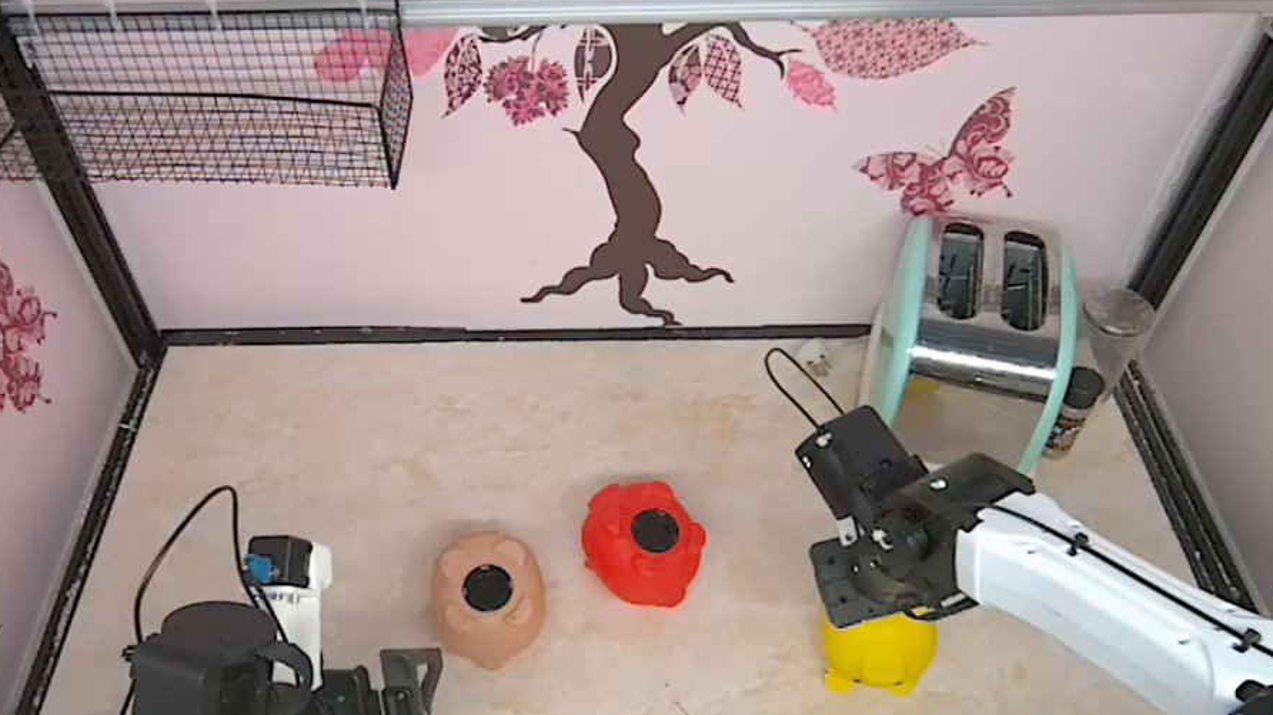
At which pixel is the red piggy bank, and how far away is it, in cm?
(610, 551), 93.9 cm
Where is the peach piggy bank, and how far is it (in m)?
(478, 635), 0.911 m
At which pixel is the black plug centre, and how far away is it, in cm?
(654, 531), 95.2 cm
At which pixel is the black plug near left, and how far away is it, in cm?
(487, 588), 91.1 cm
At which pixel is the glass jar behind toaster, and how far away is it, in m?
(1118, 324), 1.043 m
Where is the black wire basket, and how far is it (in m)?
(297, 69), 0.960 m
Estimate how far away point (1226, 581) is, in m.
1.078
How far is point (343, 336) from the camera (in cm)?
127.0
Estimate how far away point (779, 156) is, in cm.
112.3
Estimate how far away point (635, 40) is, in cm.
100.6
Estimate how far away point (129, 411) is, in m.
1.225
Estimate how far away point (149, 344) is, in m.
1.233
